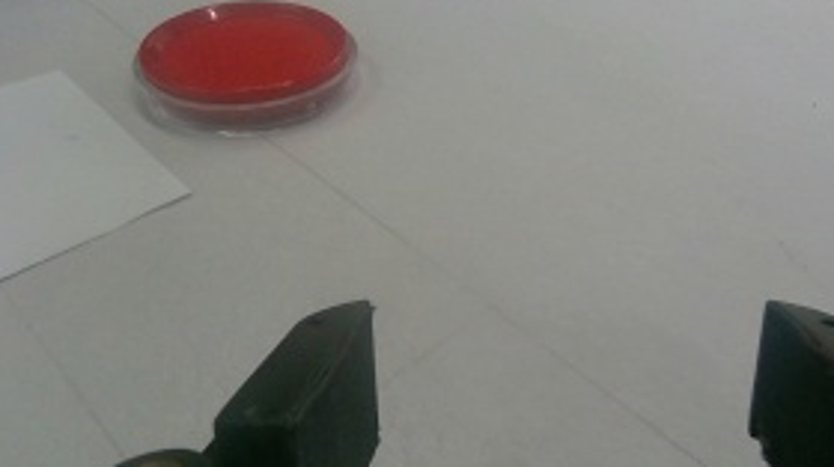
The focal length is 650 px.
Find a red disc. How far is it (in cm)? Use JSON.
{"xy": [233, 52], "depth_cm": 24.2}
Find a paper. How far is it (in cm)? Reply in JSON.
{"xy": [16, 174], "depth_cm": 20.6}
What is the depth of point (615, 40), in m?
0.29
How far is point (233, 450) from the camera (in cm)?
6.6
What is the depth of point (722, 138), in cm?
24.5
